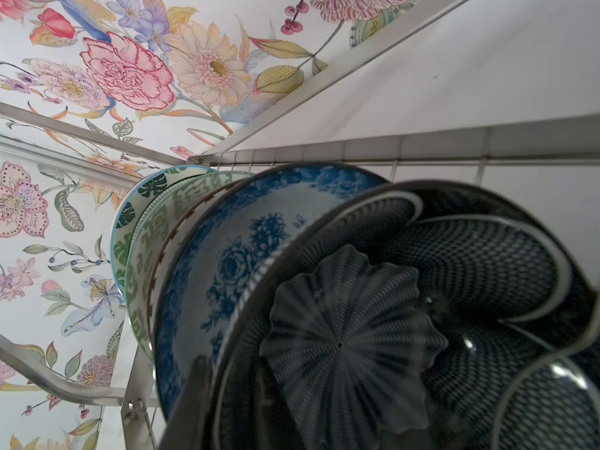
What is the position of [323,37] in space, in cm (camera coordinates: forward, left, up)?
(30.9, -2.1, 16.9)

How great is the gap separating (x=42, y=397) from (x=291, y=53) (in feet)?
2.787

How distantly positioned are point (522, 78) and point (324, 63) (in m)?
0.201

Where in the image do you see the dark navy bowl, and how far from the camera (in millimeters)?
(505,240), 108 millimeters

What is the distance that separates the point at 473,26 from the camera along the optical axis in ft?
0.669

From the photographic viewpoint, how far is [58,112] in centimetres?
49.5

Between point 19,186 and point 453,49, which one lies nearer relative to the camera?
point 453,49

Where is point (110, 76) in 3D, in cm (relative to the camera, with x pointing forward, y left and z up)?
(39.1, 26.3, 19.4)

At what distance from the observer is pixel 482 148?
0.135m

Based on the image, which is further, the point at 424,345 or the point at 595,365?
the point at 424,345

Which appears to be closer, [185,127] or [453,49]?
[453,49]

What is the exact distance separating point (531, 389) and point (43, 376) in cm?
38.8

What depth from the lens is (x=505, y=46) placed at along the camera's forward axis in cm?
18.8

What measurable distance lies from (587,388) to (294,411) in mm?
82

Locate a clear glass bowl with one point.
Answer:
(343, 340)

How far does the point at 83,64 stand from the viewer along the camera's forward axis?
0.372 meters

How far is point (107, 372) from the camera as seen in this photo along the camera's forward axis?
29.73 inches

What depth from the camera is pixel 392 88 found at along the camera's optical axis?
0.240m

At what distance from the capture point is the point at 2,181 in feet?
2.024
